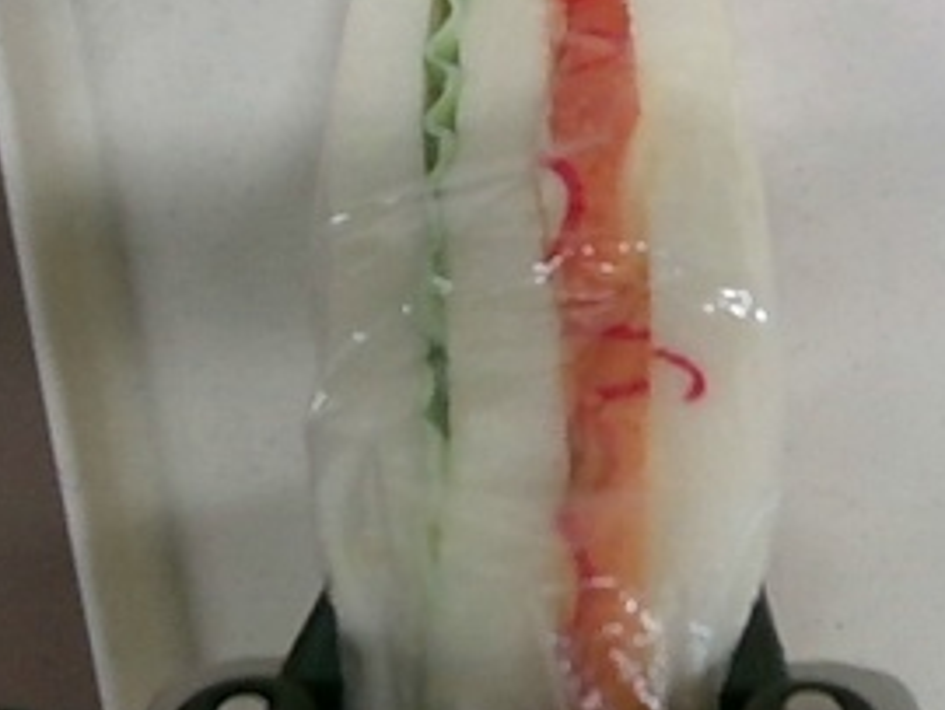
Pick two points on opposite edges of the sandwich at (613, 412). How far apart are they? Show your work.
Actual size ≈ 4.7 cm
Opposite edges: (313, 412), (778, 412)
Size in the image = 778 - 313 = 465 px
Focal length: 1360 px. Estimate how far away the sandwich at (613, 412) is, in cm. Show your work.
Distance = focal length * actual size / size in the image = 1360 * 4.7 / 465 = 13.7 cm
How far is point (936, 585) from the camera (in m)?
0.223
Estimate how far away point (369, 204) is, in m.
0.154
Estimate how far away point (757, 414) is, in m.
0.137
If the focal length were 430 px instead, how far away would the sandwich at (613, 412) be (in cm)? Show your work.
Distance = focal length * actual size / size in the image = 430 * 4.7 / 465 = 4.3 cm
